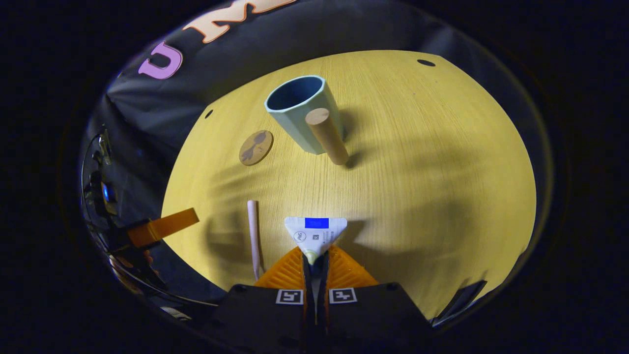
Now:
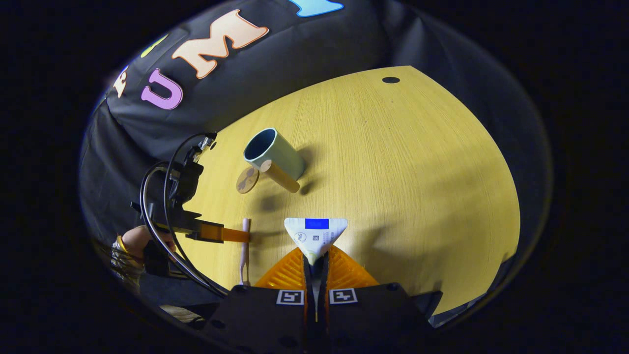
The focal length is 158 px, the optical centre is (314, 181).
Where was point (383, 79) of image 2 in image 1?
[418, 61]
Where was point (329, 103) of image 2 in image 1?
[362, 70]
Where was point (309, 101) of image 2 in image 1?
[335, 66]
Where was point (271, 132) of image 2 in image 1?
[312, 79]
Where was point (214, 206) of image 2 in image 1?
[207, 183]
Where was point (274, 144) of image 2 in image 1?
[322, 91]
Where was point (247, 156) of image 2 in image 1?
[273, 107]
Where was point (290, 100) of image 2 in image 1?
[309, 65]
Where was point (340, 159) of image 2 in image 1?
[394, 128]
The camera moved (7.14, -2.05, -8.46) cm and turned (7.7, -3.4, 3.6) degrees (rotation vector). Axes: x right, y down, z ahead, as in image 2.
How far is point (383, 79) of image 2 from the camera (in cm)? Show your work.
In image 1: (418, 61)
Lens distortion: too large to triangulate
Estimated depth ≈ 34.3 cm
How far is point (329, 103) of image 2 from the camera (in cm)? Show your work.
In image 1: (362, 70)
Lens distortion: too large to triangulate
Estimated depth ≈ 38.5 cm
